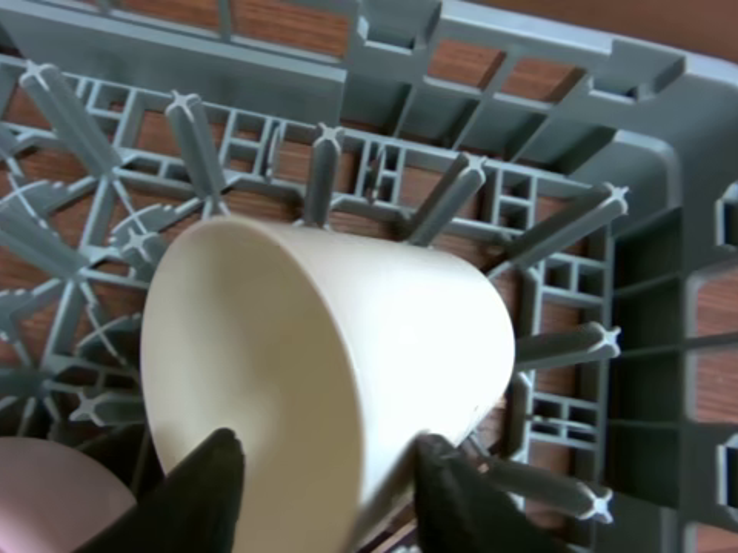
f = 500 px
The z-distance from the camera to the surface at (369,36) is 0.203 m.
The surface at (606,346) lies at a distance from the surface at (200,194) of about 0.182 m.
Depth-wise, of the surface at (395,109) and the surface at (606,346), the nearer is the surface at (606,346).
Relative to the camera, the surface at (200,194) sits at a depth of 0.234 m.
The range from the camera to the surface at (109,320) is 0.223 m.
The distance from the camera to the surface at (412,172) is 0.274 m.
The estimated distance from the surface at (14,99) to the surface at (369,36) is 0.187 m.
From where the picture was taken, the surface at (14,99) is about 0.242 m away.
